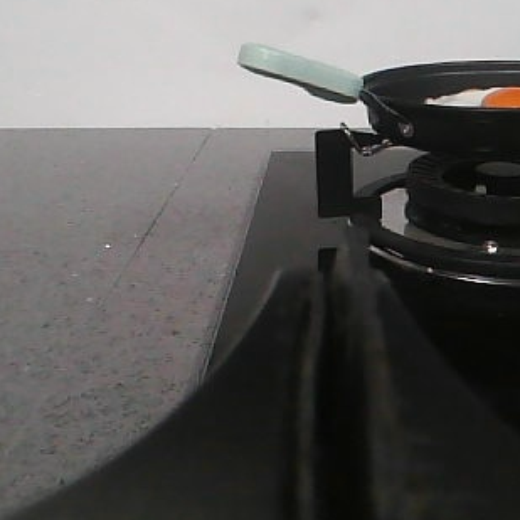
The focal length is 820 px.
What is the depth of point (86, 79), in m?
0.728
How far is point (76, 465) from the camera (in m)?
0.276
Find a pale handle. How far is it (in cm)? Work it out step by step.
Location: (300, 71)
Opposite edges: (240, 53), (361, 93)
Span in pixels = sqrt((361 - 240)^2 + (93 - 53)^2) = 127 px
True span ≈ 6.3 cm
Distance = focal length * true span / span in pixels = 820 * 6.3 / 127 = 40.7 cm
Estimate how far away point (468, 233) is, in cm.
42.8
